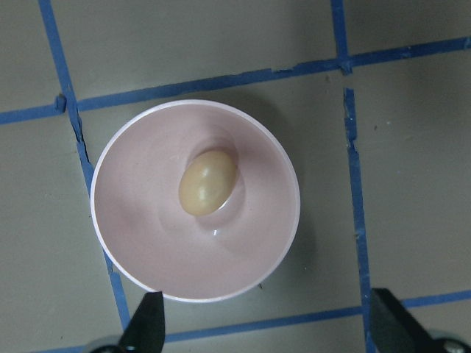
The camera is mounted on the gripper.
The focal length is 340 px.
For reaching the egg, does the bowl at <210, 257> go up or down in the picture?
Up.
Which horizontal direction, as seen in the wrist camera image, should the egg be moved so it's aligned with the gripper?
Right.
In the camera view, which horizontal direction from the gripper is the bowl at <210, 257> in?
Left.
